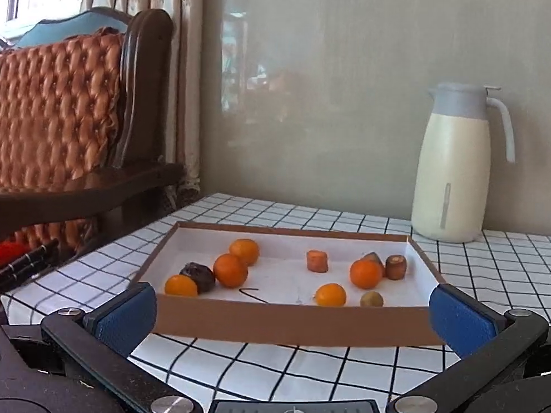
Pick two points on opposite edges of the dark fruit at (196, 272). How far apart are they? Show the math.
True span ≈ 3.9 cm
Endpoints: (188, 263), (211, 288)
Span in pixels = sqrt((211 - 188)^2 + (288 - 263)^2) = 34 px
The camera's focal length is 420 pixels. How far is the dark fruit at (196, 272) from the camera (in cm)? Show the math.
Distance from the camera = focal length * true span / span in pixels = 420 * 3.9 / 34 = 48.2 cm
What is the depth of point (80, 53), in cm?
79.7
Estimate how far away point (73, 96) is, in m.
0.791
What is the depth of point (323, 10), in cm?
80.7
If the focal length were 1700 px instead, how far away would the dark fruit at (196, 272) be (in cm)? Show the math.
Distance from the camera = focal length * true span / span in pixels = 1700 * 3.9 / 34 = 195.0 cm
